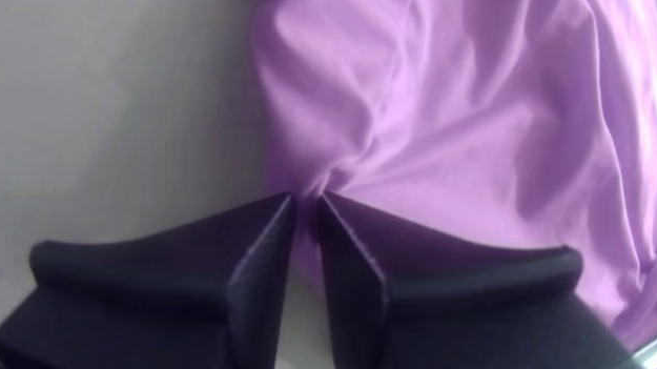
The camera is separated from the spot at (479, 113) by 15.1 cm.
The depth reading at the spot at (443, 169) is 14.9 cm.
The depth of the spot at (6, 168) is 14.2 cm.
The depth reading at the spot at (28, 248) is 14.6 cm.
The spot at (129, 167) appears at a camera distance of 14.8 cm.
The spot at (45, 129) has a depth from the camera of 14.3 cm.
